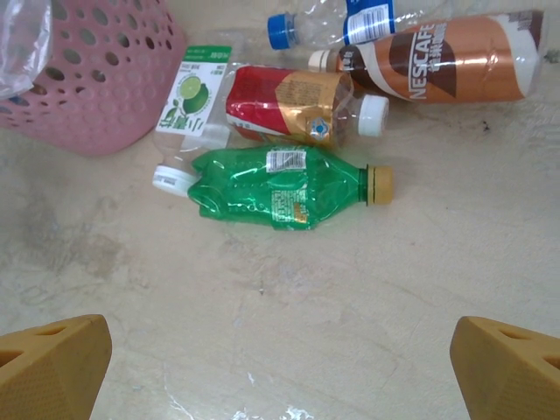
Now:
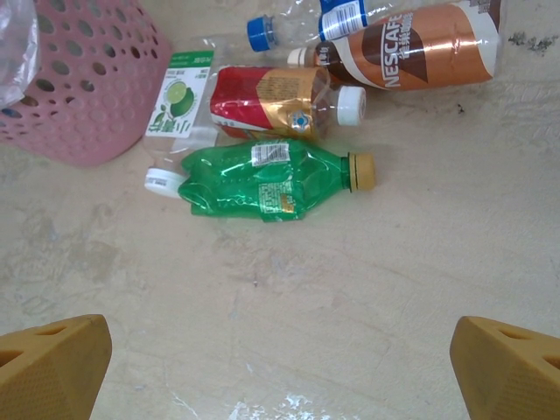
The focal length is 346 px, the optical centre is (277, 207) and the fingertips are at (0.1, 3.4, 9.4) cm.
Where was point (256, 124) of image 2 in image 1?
[273, 128]
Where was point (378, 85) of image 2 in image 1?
[402, 96]
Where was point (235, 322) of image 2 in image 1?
[239, 329]
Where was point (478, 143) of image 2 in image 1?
[502, 164]
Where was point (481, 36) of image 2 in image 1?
[519, 54]
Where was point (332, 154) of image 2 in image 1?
[351, 165]
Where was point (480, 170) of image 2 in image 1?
[503, 192]
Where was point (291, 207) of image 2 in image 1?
[304, 217]
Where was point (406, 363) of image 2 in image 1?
[413, 386]
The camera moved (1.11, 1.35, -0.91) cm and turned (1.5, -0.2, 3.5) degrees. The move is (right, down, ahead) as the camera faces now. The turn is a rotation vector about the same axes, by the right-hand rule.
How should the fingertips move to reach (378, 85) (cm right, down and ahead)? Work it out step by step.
Same point in image 1: (402, 96)
Lens distortion: small
Corrected for the turn = (402, 96) rotated by (-1.5, 0.2, -3.5) degrees = (396, 98)
Parallax in x = 396 − 378 = 18 px
Pixels from centre = 396 − 277 = 119 px
Depth = (focal length × move right − pixels from centre × move ahead) ÷ parallax = (346 × 1.11 − 119 × (-0.91)) ÷ 18 = (384.06 − (-108.29)) ÷ 18 = 492.35 ÷ 18 = 27.4 cm
Right of the camera = (x − centre x) × depth ÷ focal length = (378 − 277) × 27.4 ÷ 346 = 8.0 cm
Down from the camera = (y − centre y) × depth ÷ focal length = (85 − 207) × 27.4 ÷ 346 = -9.7 cm
Offset = (right, down, depth) − fingertips = (8.0, -9.7, 27.4) − (0.1, 3.4, 9.4) = (7.9, -13.1, 18.0) cm
Would closing now pinch that exact spot? no
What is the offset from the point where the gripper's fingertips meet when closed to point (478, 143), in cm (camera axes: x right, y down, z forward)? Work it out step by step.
Same point in image 1: (502, 164)
Lens distortion: small
Corrected for the turn = (502, 164) rotated by (-1.5, 0.2, -3.5) degrees = (500, 159)
Parallax in x = 500 − 478 = 22 px
Pixels from centre = 500 − 277 = 223 px
Depth = (focal length × move right − pixels from centre × move ahead) ÷ parallax = (346 × 1.11 − 223 × (-0.91)) ÷ 22 = (384.06 − (-202.93)) ÷ 22 = 586.99 ÷ 22 = 26.7 cm
Right of the camera = (x − centre x) × depth ÷ focal length = (478 − 277) × 26.7 ÷ 346 = 15.5 cm
Down from the camera = (y − centre y) × depth ÷ focal length = (143 − 207) × 26.7 ÷ 346 = -4.9 cm
Offset = (right, down, depth) − fingertips = (15.5, -4.9, 26.7) − (0.1, 3.4, 9.4) = (15.4, -8.3, 17.3) cm
Would closing now pinch that exact spot? no
